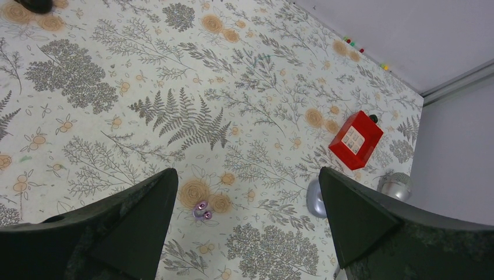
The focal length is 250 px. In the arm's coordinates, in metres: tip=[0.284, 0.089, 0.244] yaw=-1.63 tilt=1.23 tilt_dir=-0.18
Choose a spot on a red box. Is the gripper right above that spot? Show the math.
Red box: pixel (355, 140)
Going straight down, the gripper lands at: (197, 207)
Error right in the image ~ 0.301 m
Error up in the image ~ 0.137 m
Image right, in the arm's axes = (cos(yaw), sin(yaw)) = (cos(-1.63), sin(-1.63)) = (-0.059, -0.998)
Image up, in the arm's axes = (-sin(yaw), cos(yaw)) = (0.998, -0.059)
Move = error right * image right + error up * image up = 0.301 * (-0.059, -0.998) + 0.137 * (0.998, -0.059) = (0.119, -0.308) m
New position = tip + move = (0.284, 0.089) + (0.119, -0.308) = (0.403, -0.219) m
Length of the move = sqrt(0.119**2 + (-0.308)**2) = 0.330 m
Lined up (within 0.02 m)? 0.330 >= 0.02, so no
